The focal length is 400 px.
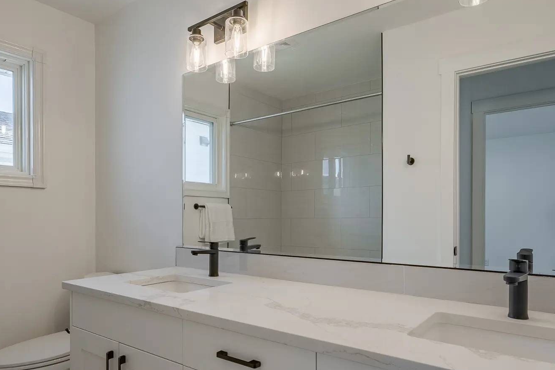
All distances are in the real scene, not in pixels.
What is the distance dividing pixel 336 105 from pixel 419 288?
741mm

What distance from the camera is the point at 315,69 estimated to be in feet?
5.48

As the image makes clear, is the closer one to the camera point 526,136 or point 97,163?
point 526,136

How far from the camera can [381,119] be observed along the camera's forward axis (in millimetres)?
1460

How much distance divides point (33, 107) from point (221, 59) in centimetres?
122

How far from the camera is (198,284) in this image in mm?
1695

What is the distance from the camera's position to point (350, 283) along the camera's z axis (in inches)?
57.3

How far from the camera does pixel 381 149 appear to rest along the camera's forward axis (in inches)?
57.1

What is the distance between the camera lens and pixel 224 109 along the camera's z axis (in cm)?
196

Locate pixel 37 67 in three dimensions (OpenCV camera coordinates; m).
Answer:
(-1.43, -0.69, 2.38)

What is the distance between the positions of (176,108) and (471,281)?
5.32 ft

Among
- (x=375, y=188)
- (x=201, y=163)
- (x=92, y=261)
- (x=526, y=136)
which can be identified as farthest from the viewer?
(x=92, y=261)

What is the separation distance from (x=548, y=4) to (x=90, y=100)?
248cm

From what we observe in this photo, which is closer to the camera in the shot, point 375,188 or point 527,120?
point 527,120

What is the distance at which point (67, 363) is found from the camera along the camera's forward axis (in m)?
1.80

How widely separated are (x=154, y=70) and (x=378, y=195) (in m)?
1.50

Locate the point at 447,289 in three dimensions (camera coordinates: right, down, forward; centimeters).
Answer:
(53, 33, 125)

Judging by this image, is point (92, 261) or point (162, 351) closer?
point (162, 351)

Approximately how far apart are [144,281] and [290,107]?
0.98 metres

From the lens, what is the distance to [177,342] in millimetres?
1139

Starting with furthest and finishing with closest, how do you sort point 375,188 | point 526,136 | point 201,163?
point 201,163, point 375,188, point 526,136

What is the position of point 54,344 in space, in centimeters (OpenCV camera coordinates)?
(-113, 81, 192)

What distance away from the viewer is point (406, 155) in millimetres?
1385
